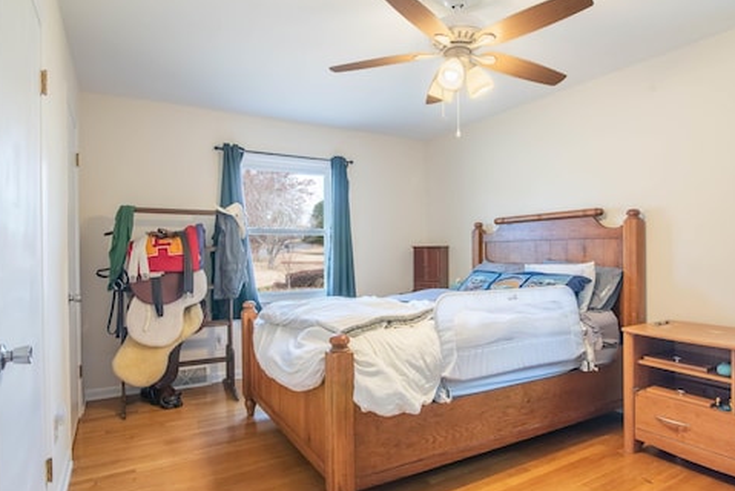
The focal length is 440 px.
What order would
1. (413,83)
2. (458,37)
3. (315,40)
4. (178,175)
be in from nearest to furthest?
(458,37) → (315,40) → (413,83) → (178,175)

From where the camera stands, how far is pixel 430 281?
466 cm

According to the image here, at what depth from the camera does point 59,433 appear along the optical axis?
2.14m

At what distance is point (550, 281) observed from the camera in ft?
9.88

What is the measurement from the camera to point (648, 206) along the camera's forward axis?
2886 millimetres

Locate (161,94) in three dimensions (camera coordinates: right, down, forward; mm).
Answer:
(-1652, -1226, 3726)

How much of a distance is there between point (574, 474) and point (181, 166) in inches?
148

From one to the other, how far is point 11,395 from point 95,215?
2.85 meters

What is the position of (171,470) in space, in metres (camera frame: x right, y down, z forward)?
(-1.04, 1.21, 2.45)

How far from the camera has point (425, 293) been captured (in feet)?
11.6

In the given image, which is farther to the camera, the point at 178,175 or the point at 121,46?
the point at 178,175

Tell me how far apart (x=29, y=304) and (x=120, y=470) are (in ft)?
4.48

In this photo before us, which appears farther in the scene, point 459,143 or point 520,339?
point 459,143

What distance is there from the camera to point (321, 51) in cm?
283

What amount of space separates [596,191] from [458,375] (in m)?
1.94

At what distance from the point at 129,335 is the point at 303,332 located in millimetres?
1757

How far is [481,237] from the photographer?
419cm

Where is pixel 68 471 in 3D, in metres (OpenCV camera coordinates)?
(-1.53, 1.16, 2.39)

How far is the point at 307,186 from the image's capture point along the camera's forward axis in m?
4.64

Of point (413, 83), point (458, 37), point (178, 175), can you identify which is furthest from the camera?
point (178, 175)

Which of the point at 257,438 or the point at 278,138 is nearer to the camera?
the point at 257,438

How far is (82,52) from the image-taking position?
2.97m

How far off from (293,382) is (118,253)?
2.00 m
